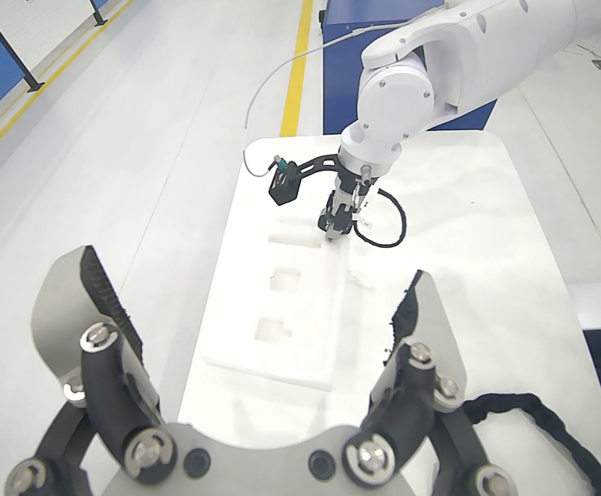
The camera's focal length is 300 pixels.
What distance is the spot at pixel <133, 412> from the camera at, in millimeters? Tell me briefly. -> The z-distance from the camera to the spot at pixel <133, 412> is 64 mm.
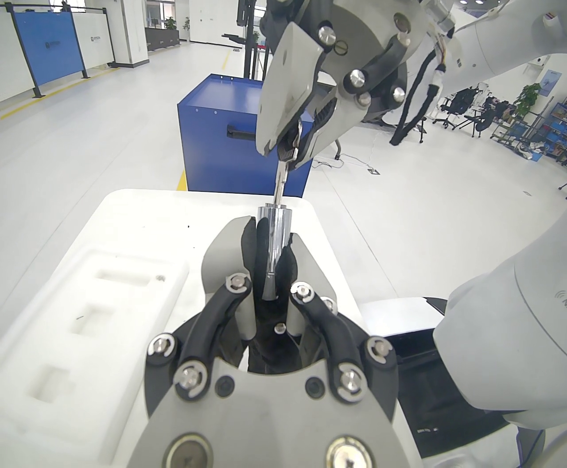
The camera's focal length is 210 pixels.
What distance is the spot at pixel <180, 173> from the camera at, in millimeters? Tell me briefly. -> The z-distance from the camera to the spot at pixel <180, 173> is 1802 mm.
